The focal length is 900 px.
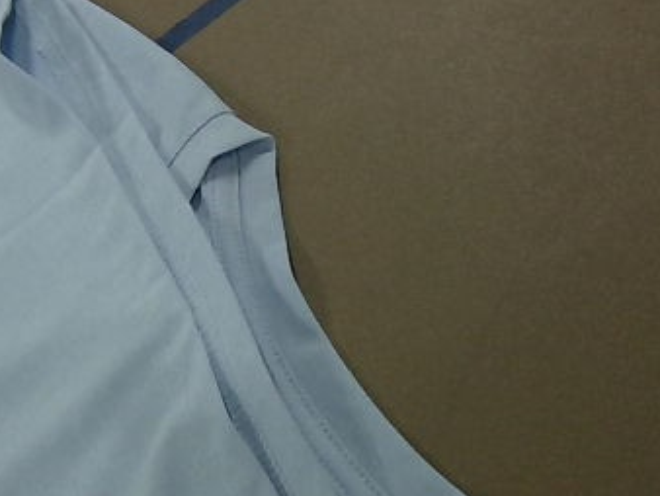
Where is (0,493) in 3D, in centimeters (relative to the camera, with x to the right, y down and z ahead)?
(-11.2, 8.3, 29.4)

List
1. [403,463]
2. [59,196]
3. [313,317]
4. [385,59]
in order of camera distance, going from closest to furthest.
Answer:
[403,463] → [313,317] → [385,59] → [59,196]

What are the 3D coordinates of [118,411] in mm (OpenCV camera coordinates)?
(-70, 54, 290)

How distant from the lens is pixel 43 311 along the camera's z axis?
0.317 m

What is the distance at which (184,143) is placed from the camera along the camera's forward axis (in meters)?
0.321

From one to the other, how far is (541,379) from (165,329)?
0.398ft

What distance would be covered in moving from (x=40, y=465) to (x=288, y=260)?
10.9cm

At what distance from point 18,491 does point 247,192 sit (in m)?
0.127

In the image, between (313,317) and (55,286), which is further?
(55,286)

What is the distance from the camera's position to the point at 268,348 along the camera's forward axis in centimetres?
28.1

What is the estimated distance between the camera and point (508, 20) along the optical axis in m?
0.297

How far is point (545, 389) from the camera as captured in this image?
0.249 m

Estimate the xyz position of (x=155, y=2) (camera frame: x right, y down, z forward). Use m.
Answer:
(-0.069, -0.096, 0.356)

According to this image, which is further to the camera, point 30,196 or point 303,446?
point 30,196

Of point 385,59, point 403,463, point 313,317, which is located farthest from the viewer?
point 385,59

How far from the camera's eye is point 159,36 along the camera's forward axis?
0.349 metres

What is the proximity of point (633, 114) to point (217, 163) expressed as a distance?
0.436 feet

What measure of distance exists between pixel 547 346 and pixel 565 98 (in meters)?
0.077

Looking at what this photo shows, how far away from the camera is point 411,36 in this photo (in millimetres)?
308

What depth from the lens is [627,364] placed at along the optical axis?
0.244 meters

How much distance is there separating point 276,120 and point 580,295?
0.120 m

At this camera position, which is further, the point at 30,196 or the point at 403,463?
the point at 30,196

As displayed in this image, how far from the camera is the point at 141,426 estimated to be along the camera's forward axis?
0.285 m
